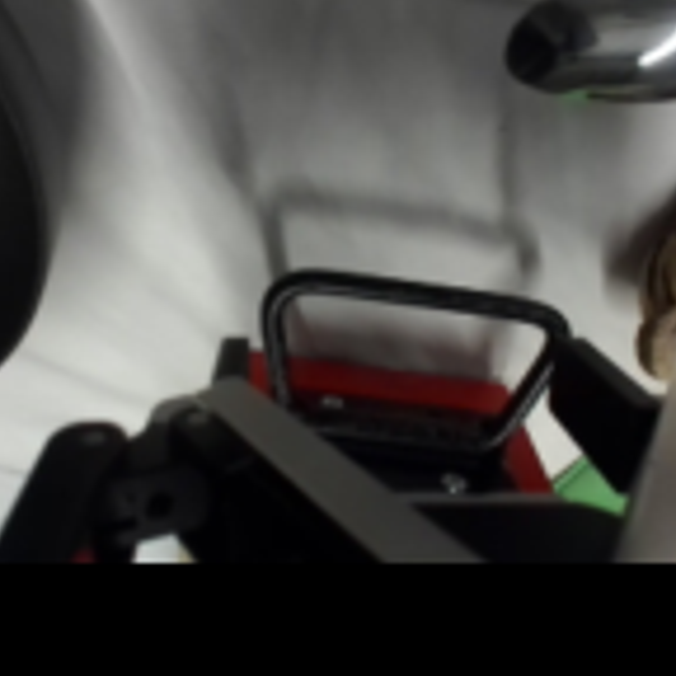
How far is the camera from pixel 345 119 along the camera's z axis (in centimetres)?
18.3

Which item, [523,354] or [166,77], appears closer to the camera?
[166,77]

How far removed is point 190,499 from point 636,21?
0.450ft

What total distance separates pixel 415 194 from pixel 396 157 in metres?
0.016

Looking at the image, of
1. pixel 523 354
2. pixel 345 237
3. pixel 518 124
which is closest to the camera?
pixel 518 124

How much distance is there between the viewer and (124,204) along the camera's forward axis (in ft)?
0.651

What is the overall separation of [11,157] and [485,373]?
0.207 m

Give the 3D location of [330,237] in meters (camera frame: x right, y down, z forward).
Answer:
(-0.003, -0.038, 0.211)

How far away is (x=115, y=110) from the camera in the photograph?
0.578 feet

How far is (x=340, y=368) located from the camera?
0.800 ft

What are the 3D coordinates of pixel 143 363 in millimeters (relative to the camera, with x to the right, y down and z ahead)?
(-87, 11, 249)

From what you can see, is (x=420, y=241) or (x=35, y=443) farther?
(x=35, y=443)

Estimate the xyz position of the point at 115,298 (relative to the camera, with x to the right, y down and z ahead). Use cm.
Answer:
(-9.1, -1.6, 22.5)

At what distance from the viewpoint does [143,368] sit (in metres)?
0.251

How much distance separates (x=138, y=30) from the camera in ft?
0.528

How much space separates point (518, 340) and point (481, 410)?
36 mm

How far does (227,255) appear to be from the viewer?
0.704 feet

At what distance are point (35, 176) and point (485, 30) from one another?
0.444ft

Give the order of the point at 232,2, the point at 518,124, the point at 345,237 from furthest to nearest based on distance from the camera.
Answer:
1. the point at 345,237
2. the point at 518,124
3. the point at 232,2

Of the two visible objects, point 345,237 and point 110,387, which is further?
point 110,387

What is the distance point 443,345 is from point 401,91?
0.110 metres

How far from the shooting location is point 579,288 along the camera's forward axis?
23.2 cm

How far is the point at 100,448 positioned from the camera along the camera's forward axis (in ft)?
0.323
